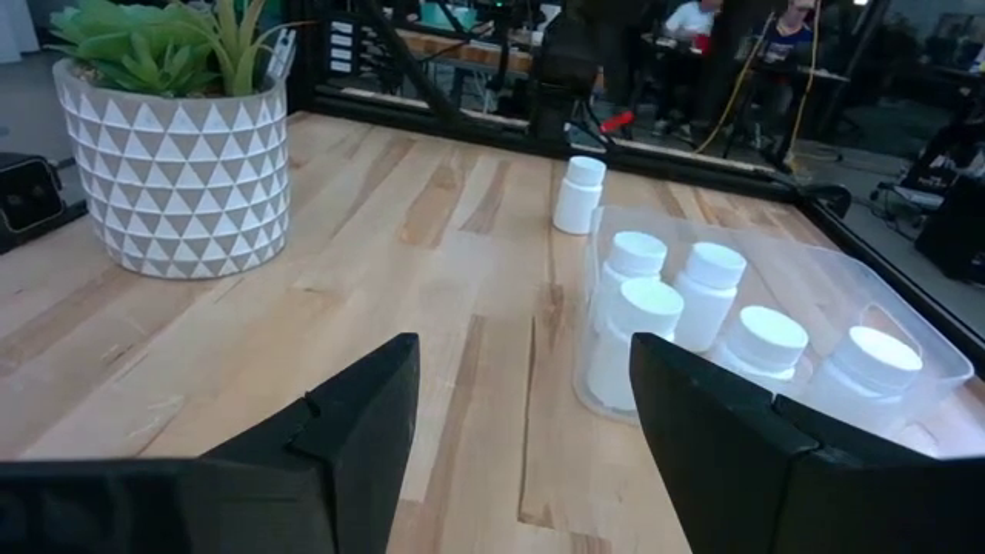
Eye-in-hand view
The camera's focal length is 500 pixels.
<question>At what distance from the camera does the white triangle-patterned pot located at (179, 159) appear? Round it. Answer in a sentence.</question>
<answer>The depth is 12 inches.</answer>
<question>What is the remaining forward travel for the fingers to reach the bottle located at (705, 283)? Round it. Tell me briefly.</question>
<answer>Looks like 8 inches.</answer>
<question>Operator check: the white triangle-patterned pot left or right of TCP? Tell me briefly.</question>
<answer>Left for the white triangle-patterned pot.</answer>
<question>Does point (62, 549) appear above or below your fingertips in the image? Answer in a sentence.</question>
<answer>In the image, point (62, 549) is below the fingertips.</answer>
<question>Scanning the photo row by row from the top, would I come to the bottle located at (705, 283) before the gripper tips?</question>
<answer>Yes.</answer>
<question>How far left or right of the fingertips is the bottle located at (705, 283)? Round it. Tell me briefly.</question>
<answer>Just about 5 inches to the right.</answer>
